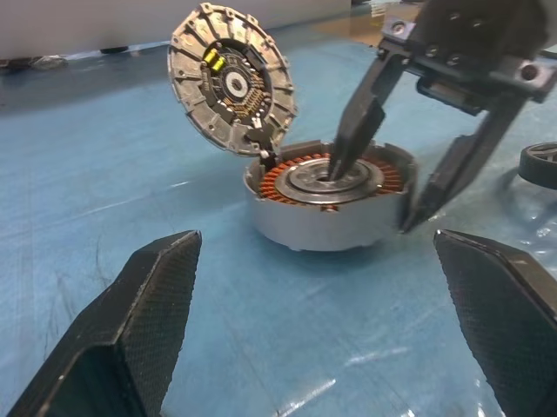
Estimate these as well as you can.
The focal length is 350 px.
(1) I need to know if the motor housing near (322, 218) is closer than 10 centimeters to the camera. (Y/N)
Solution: N
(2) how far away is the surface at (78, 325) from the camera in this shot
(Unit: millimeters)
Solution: ~62 millimeters
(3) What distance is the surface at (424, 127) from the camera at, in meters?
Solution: ~0.294 meters
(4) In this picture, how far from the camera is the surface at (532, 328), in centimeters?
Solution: ~6.4 centimeters
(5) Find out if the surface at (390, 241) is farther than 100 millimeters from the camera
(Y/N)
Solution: Y
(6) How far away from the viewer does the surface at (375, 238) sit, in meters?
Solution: ~0.165 meters
